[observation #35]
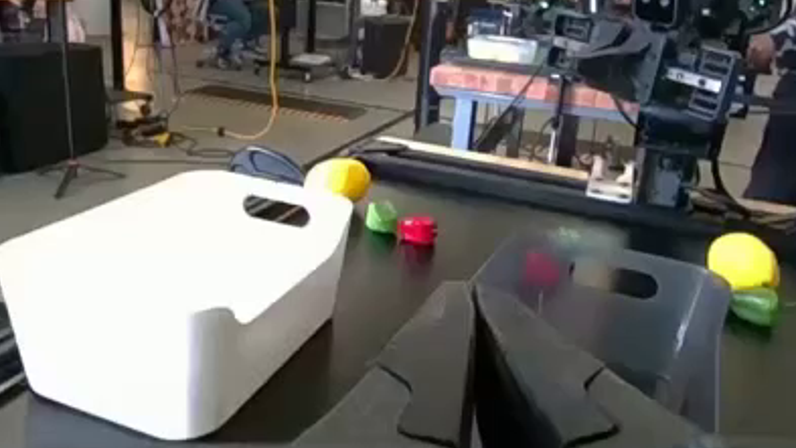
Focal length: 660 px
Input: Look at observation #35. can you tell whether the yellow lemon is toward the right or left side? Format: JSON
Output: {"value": "right"}
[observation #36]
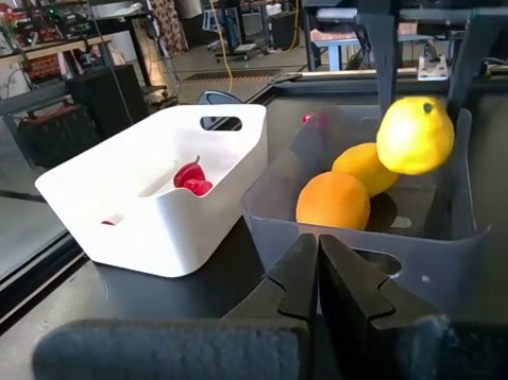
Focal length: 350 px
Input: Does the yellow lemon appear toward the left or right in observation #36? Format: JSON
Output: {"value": "right"}
